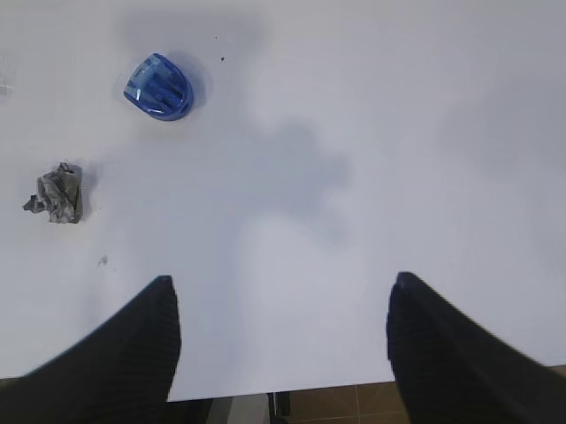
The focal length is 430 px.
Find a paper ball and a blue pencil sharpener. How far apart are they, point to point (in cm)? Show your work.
Paper ball: at (57, 193), depth ≈ 27.5 cm
Blue pencil sharpener: at (160, 87), depth ≈ 28.1 cm
Difference in the image plane ≈ 9.3 cm
Depth difference = 28.1 - 27.5 = 0.6 cm
Total distance = sqrt(difference in the image plane^2 + depth difference^2) = sqrt(9.3^2 + 0.6^2) = 9.3 cm
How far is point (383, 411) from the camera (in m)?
1.033
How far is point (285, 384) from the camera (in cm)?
28.9
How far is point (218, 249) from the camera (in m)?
0.292
